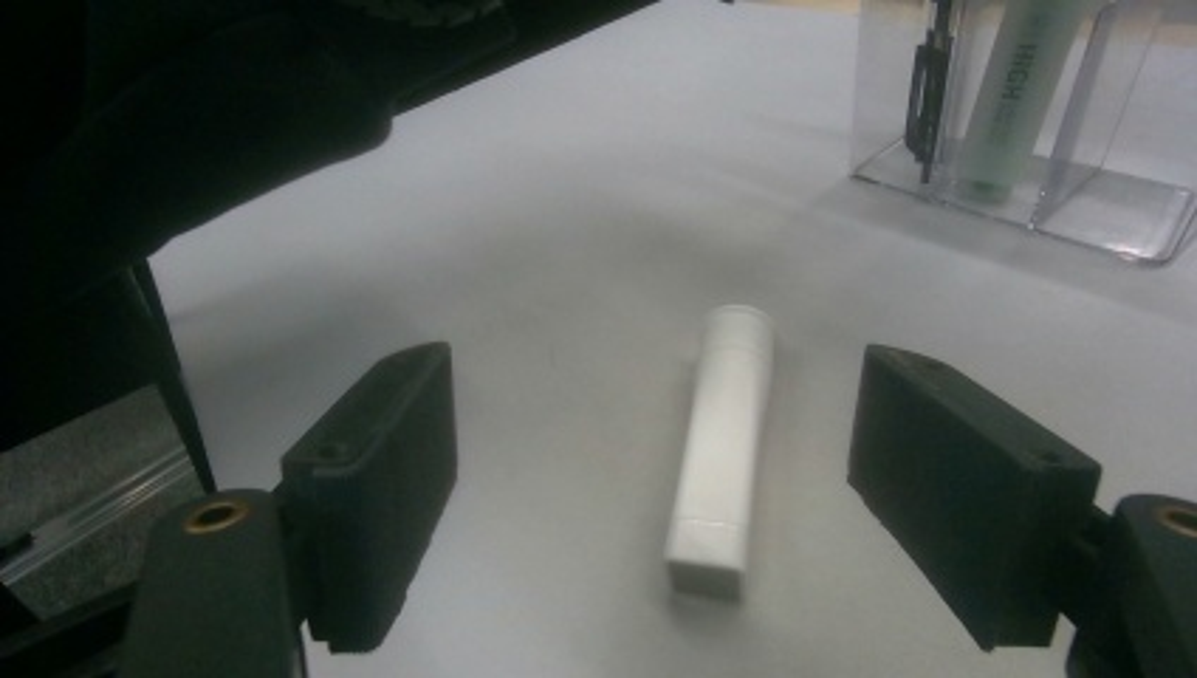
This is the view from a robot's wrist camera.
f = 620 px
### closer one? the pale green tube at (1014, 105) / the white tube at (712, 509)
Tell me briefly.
The white tube is closer to the camera.

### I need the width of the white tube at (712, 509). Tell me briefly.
0.7 inches or so.

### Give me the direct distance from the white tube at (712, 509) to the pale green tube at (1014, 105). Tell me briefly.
That's roughly 7.4 inches.

